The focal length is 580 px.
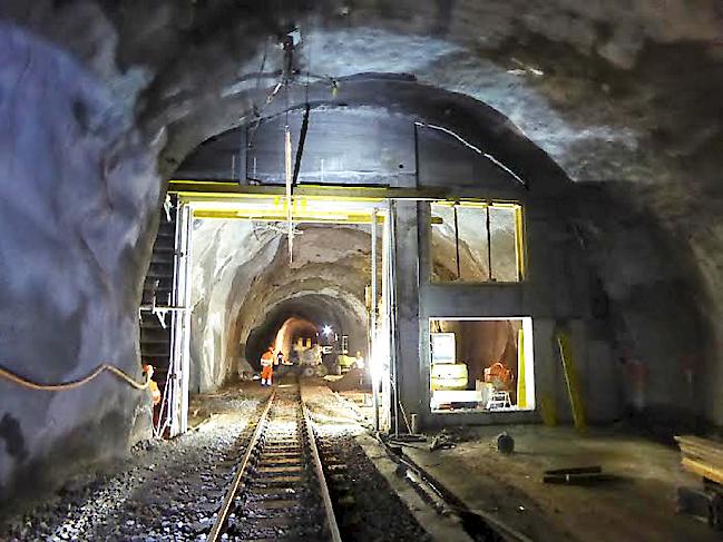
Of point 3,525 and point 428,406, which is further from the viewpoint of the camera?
point 428,406

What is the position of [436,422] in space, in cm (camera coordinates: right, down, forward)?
(132, 269, 1026)

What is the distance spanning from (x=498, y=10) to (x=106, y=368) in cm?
626

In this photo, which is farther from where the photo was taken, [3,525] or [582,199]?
[582,199]

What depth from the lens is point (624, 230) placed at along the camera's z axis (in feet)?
33.7

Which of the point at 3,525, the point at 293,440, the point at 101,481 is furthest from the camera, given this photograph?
the point at 293,440

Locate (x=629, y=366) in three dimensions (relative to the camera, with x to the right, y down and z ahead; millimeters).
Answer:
(4970, 1774, 10716)

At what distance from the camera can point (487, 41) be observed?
702cm

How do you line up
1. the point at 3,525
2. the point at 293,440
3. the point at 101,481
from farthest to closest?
the point at 293,440
the point at 101,481
the point at 3,525

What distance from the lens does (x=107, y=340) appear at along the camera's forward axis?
7391mm

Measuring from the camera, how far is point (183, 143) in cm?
908

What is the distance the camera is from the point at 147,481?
676 centimetres

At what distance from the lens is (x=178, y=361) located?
10.3 meters

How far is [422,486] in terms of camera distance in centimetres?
623

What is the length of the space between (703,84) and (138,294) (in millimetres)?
7901

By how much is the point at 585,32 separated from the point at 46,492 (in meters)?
7.19

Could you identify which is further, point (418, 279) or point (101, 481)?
point (418, 279)

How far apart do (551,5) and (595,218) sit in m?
5.74

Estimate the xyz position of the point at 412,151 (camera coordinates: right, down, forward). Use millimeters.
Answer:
(985, -2290, 11118)

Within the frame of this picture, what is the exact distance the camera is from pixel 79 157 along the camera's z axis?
6310mm

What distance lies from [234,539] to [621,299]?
8.60m

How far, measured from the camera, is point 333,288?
25093 mm

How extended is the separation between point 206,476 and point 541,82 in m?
6.65
